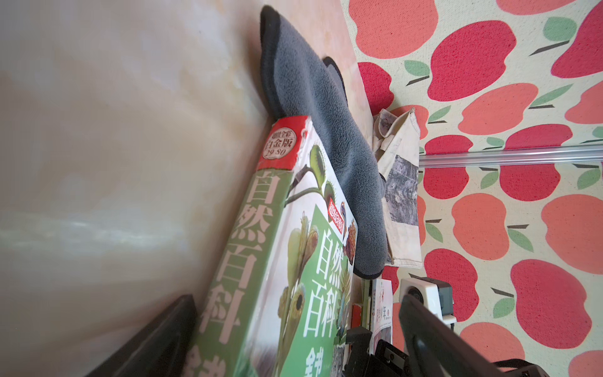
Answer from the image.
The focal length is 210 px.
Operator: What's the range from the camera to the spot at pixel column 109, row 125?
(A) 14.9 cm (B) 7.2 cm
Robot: (B) 7.2 cm
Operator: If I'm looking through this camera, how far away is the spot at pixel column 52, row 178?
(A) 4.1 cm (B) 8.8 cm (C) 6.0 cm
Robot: (C) 6.0 cm
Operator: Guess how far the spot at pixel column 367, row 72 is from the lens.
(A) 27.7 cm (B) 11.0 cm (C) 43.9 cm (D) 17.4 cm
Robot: (C) 43.9 cm
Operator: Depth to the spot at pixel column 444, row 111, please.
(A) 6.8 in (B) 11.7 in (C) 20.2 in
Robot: (C) 20.2 in
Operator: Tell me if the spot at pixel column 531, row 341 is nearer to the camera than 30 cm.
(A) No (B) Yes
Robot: (A) No
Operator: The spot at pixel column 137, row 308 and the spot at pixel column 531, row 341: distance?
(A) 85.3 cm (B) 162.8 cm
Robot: (A) 85.3 cm
